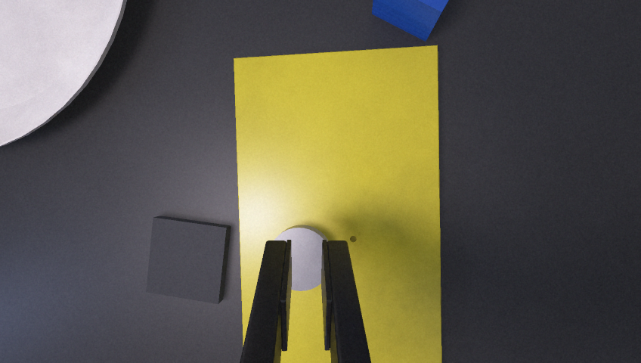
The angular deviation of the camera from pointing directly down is 6°.
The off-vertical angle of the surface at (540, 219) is 90°.
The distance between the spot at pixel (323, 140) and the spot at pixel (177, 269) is 0.134 m.
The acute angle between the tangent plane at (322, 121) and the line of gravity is 90°.
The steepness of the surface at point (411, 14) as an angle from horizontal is 90°.
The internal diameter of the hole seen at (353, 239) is 0.004 m.
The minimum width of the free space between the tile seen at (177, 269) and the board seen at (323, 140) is 0.009 m.
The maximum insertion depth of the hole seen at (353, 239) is 0.004 m.
